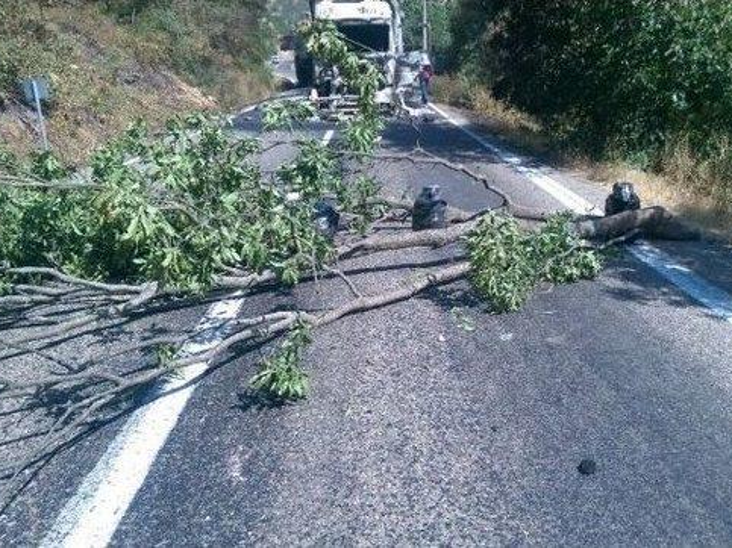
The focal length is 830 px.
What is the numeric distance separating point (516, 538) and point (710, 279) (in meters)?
3.90

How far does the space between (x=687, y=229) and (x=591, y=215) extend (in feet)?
3.04

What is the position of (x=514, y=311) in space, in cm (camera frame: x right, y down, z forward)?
(103, 26, 574)

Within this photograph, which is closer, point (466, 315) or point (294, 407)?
point (294, 407)

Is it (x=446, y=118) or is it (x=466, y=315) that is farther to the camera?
(x=446, y=118)

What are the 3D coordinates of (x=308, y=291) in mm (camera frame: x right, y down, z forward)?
(-443, 135, 6481)

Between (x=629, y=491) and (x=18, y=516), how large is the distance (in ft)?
8.42

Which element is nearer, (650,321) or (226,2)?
(650,321)

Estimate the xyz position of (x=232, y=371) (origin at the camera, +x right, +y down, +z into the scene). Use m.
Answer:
(-0.79, 0.58, 5.01)

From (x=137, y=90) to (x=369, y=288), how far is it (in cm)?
2181

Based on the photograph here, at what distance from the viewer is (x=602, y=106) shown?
1405 centimetres

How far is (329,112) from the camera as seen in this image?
320 inches

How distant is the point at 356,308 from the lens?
580 centimetres

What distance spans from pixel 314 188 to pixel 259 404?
2.66 meters

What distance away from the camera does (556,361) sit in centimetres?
484

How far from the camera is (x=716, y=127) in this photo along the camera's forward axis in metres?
11.7

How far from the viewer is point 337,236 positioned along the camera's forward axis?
7.19 metres

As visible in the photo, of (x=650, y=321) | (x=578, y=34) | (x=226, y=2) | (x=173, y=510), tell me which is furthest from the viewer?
(x=226, y=2)

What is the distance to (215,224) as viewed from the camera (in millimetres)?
5514

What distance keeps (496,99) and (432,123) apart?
13.9 feet

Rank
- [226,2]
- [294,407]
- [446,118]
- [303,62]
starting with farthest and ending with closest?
1. [226,2]
2. [303,62]
3. [446,118]
4. [294,407]

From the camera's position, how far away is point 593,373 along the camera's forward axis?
15.1ft

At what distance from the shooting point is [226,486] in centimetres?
371
